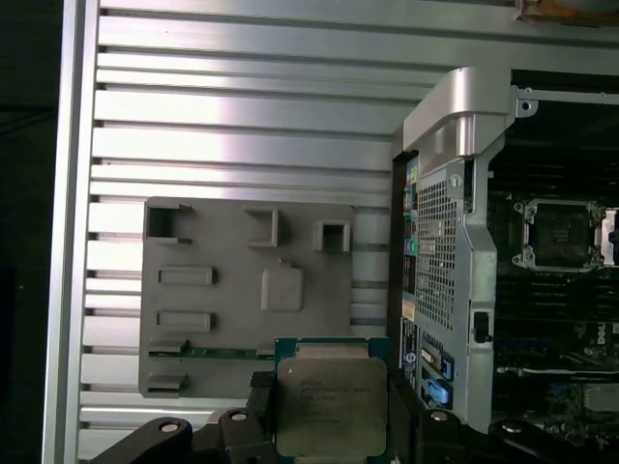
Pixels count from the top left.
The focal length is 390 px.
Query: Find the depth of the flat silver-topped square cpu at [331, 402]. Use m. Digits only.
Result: 0.147
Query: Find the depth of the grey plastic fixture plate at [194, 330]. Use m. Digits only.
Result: 0.387
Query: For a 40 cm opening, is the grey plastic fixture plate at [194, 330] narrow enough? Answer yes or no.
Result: Yes.
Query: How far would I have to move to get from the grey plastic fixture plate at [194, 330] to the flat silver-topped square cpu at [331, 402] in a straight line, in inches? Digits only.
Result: 10.7
